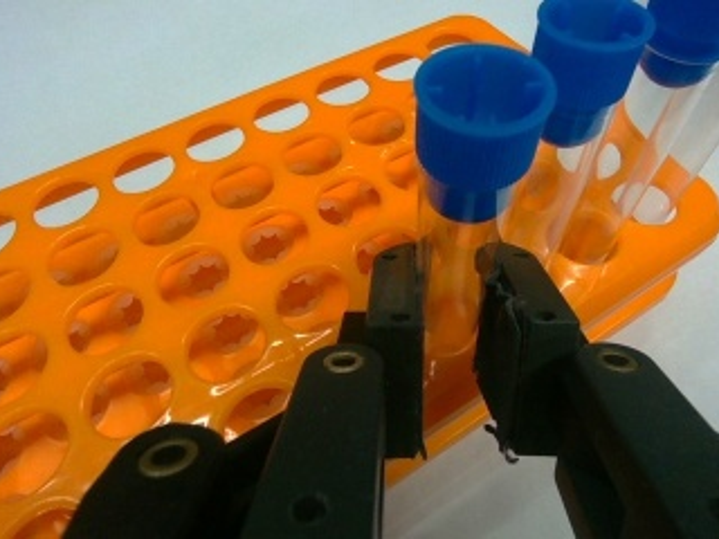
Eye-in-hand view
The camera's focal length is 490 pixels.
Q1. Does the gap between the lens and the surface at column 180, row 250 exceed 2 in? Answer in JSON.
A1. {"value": true}

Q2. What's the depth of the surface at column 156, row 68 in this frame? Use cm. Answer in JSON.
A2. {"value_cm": 26.9}

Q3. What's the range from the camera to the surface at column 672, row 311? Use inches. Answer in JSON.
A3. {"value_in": 6.3}

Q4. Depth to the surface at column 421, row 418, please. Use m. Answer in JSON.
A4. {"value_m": 0.082}

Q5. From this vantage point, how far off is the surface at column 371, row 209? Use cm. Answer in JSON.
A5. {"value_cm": 13.8}

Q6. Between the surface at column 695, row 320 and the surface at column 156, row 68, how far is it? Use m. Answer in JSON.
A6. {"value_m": 0.278}

